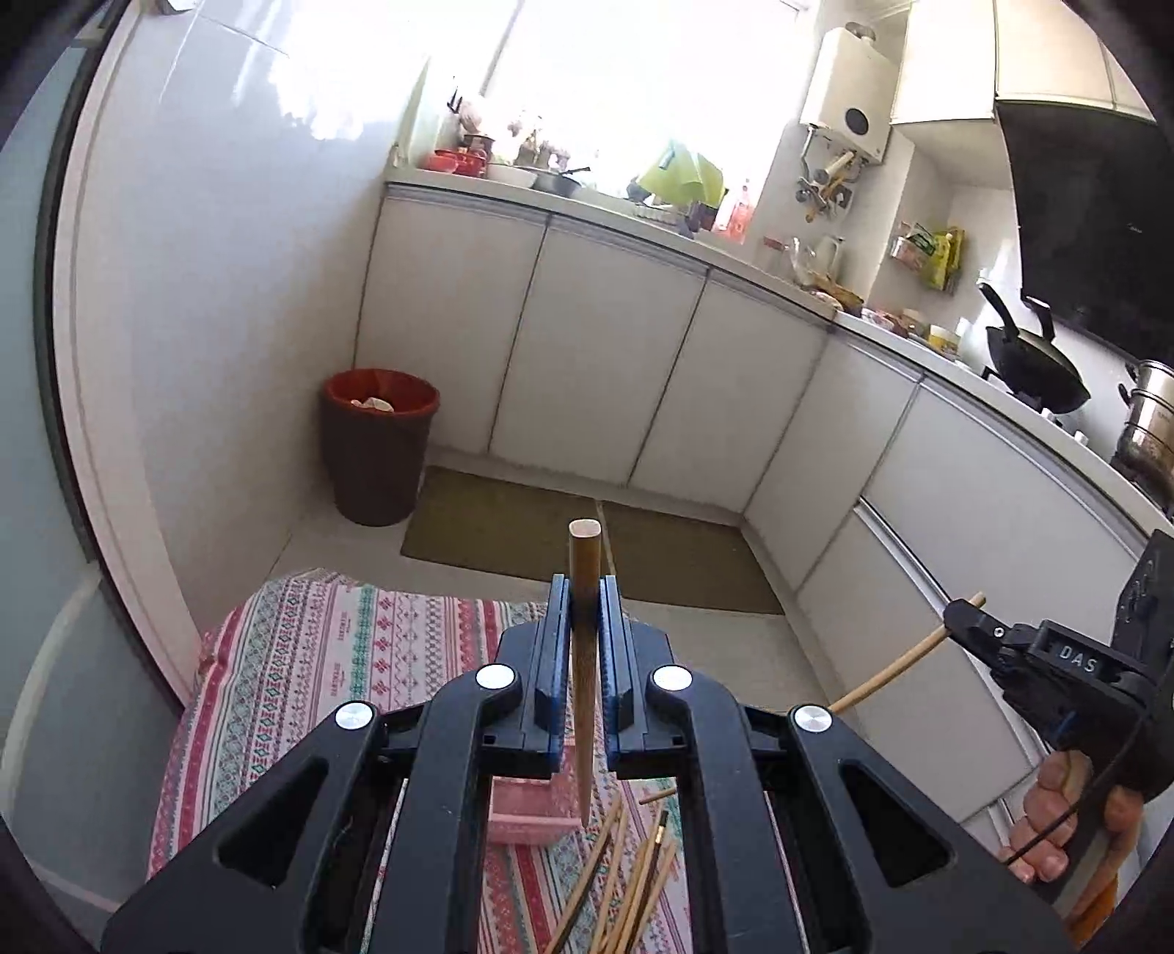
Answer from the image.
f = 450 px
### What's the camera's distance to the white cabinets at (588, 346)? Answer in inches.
Around 42.2 inches.

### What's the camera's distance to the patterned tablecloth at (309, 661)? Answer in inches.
Around 15.2 inches.

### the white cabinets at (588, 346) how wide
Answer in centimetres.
Around 39.5 centimetres.

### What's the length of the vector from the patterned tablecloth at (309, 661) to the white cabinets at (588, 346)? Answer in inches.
Around 35.8 inches.

